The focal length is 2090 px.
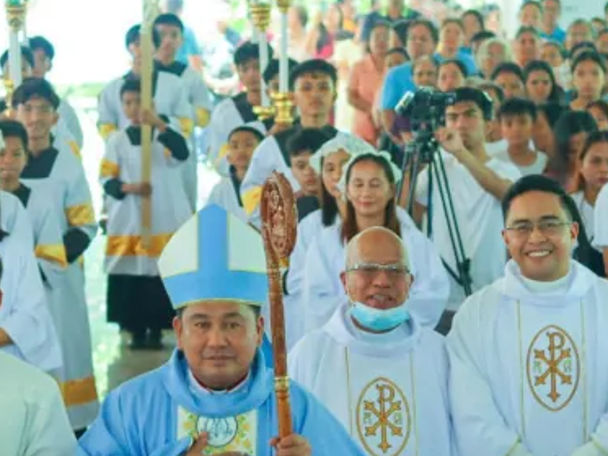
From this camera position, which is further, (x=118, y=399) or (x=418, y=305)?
(x=418, y=305)

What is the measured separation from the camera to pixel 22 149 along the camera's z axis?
9.64 metres

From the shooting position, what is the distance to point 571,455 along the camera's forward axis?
6.50 meters

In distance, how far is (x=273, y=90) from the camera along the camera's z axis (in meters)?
11.8

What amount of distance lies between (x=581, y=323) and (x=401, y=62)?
8.99 meters

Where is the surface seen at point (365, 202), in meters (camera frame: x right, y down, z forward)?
(0.22, -0.09, 7.44)

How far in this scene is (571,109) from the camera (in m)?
11.2

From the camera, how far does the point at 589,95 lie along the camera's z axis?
1293cm

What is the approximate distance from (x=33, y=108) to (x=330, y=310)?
11.4 ft

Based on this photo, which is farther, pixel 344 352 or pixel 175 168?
pixel 175 168

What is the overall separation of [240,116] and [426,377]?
7232 mm

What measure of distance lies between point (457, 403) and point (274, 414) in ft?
3.98

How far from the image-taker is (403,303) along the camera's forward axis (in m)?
6.44

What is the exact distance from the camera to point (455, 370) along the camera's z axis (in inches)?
256

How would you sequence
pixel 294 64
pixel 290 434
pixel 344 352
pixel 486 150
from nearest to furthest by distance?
pixel 290 434 < pixel 344 352 < pixel 486 150 < pixel 294 64

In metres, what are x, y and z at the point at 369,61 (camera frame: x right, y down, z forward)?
(0.50, -1.30, 16.41)

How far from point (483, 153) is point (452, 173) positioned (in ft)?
0.58

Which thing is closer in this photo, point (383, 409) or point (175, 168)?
point (383, 409)

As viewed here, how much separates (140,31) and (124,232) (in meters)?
1.30

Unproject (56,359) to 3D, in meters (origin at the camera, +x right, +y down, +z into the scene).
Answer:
(-1.00, 0.53, 8.42)

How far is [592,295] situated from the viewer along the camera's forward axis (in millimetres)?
6628

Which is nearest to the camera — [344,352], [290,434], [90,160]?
[290,434]

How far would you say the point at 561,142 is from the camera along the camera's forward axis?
10.5 m
